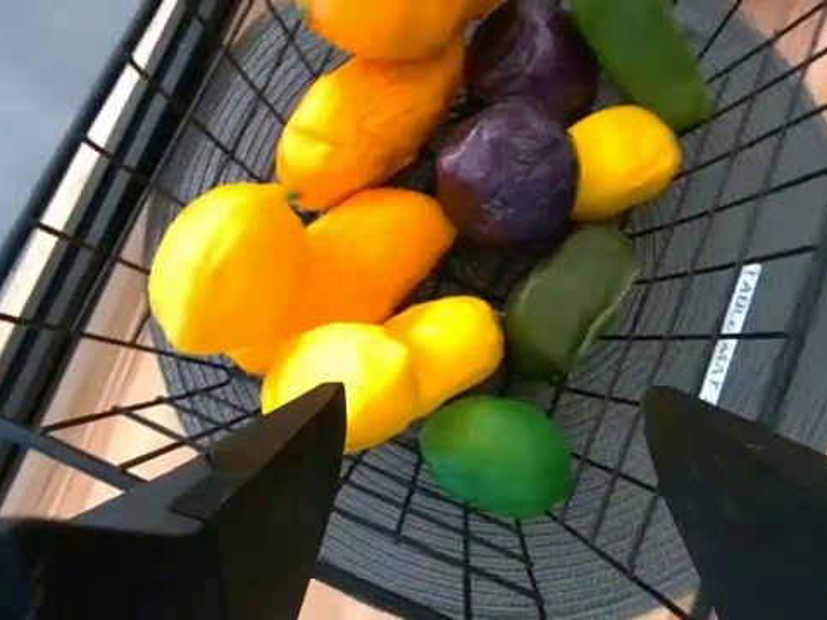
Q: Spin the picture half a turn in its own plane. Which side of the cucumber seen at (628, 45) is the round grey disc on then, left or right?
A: right
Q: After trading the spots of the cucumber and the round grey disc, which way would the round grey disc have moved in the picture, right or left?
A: right
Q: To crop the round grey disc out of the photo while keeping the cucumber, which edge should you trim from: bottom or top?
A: bottom
